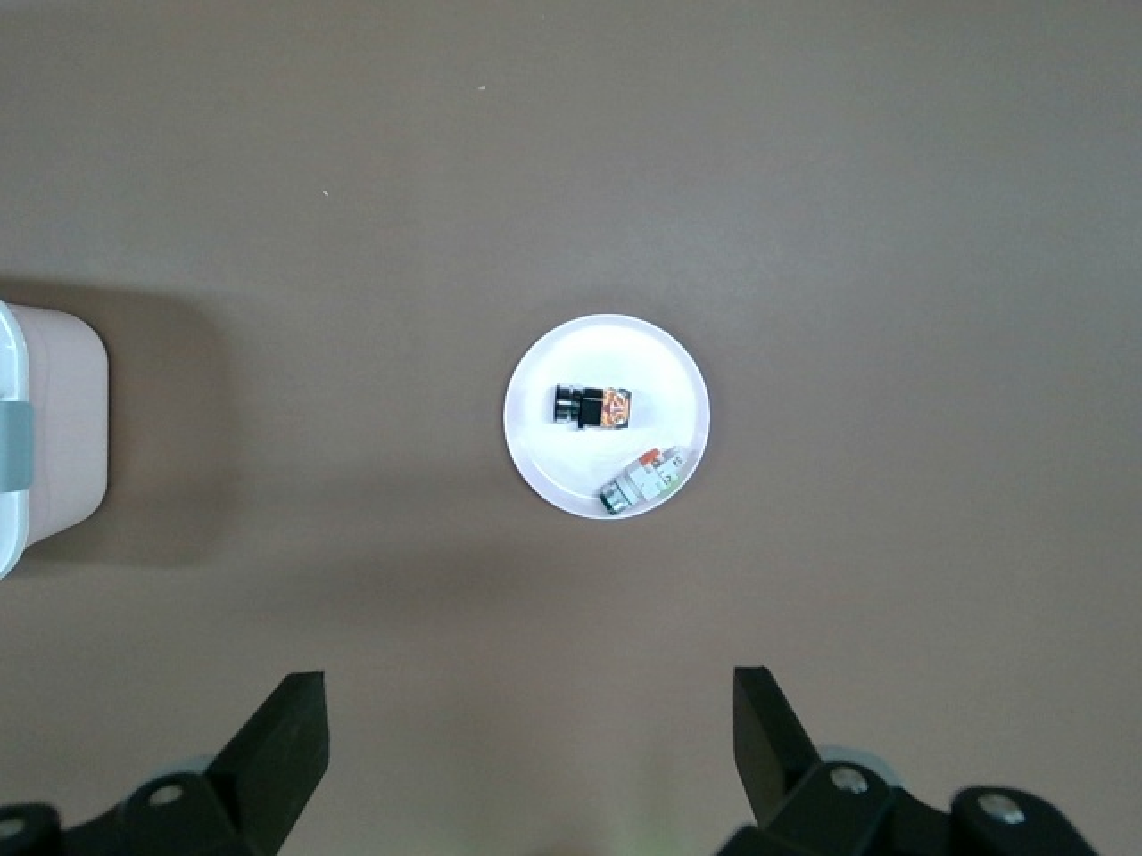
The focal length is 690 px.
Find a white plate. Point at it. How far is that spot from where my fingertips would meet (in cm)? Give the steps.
Where the fingertips would meet: pixel (529, 682), depth ≈ 16.4 cm
White plate: pixel (564, 462), depth ≈ 63.8 cm
Forward = object depth - fingertip depth = 63.8 - 16.4 = 47.4 cm
Right of the fingertips ≈ 0.1 cm
Down from the fingertips ≈ -3.0 cm
Total distance = √(forward² + right² + down²) = √(47.4² + 0.1² + (-3.0)²) = 47.5 cm
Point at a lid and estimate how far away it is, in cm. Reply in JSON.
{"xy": [13, 348], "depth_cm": 48.5}
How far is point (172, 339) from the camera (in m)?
0.632
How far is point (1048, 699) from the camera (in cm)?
66.3
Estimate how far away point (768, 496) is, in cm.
64.4
